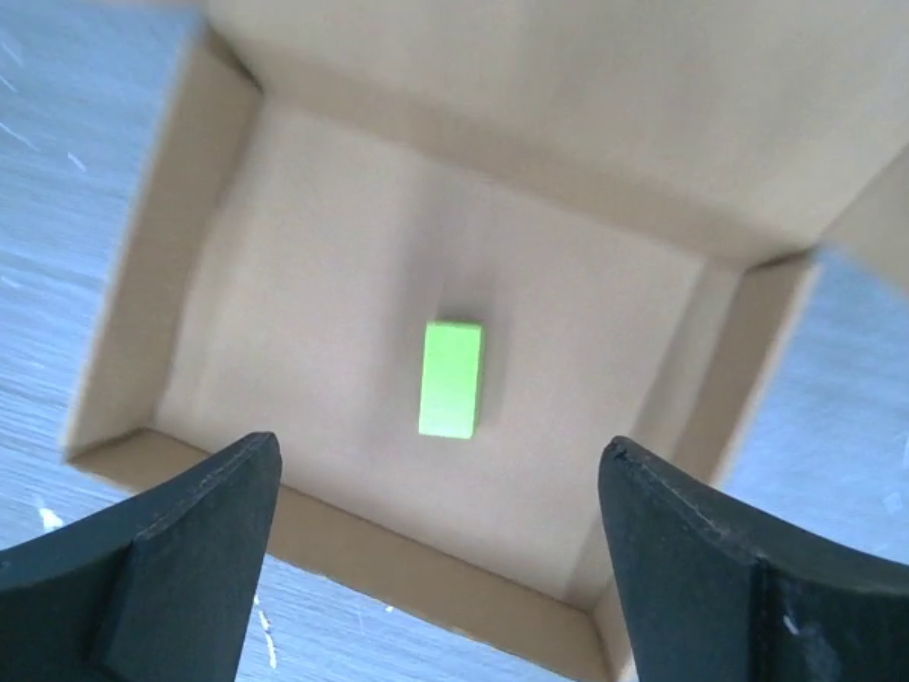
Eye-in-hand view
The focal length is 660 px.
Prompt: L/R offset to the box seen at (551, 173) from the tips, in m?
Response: 0.048 meters to the right

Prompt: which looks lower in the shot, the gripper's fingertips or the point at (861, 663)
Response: the point at (861, 663)

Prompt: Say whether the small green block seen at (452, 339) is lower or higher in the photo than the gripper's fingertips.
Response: higher

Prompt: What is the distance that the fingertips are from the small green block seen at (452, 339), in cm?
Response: ~14.0 centimeters

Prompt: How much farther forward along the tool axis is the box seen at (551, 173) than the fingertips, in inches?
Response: ~6.4 inches

